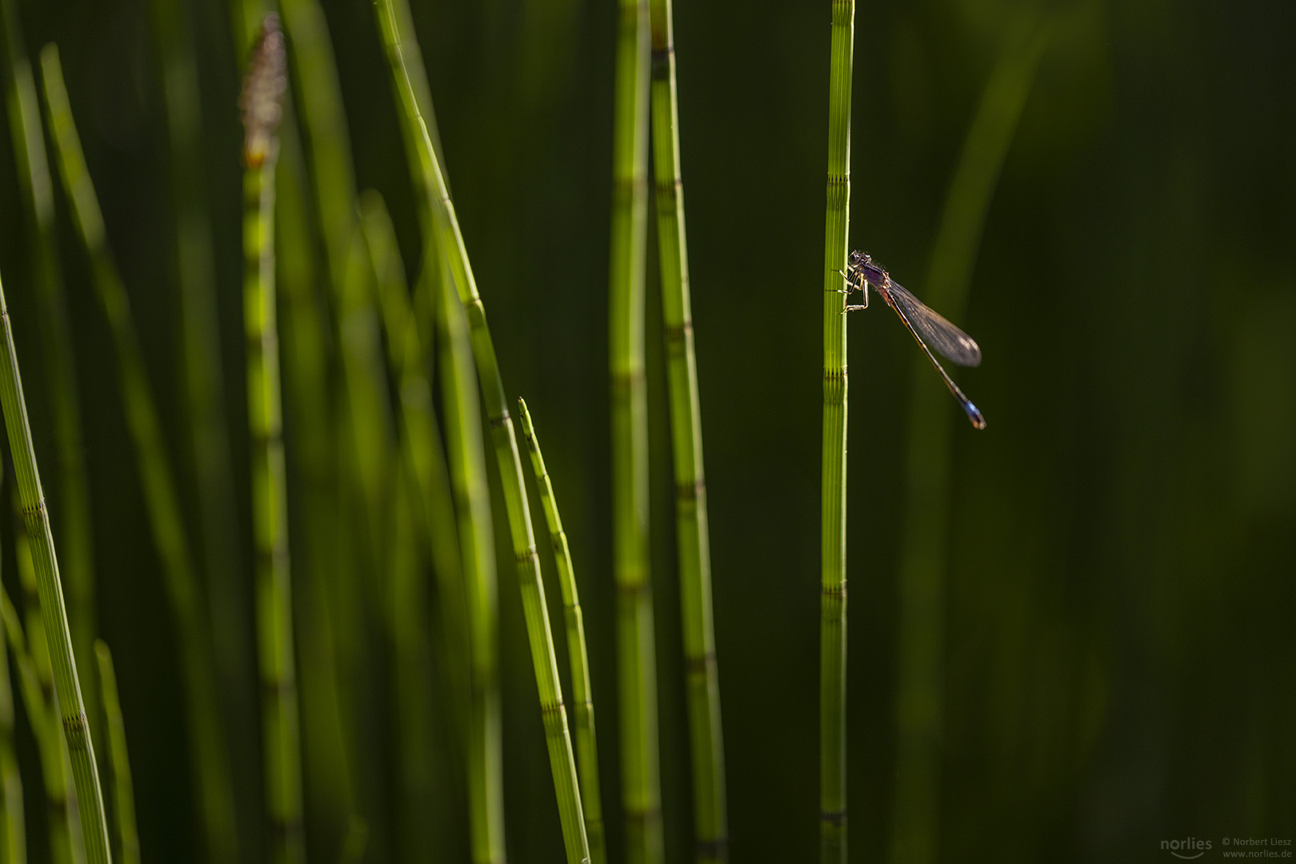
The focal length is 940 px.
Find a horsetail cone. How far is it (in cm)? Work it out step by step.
Location: (263, 92)
Edge pixels: (254, 167), (273, 12)
Size in pixels = sqrt((273 - 254)^2 + (167 - 12)^2) = 156 px
Physical size ≈ 2.4 cm
Distance = focal length * physical size / size in pixels = 940 * 2.4 / 156 = 14.5 cm
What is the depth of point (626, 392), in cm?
16.0
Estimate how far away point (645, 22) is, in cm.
14.6
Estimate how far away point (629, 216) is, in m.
0.151
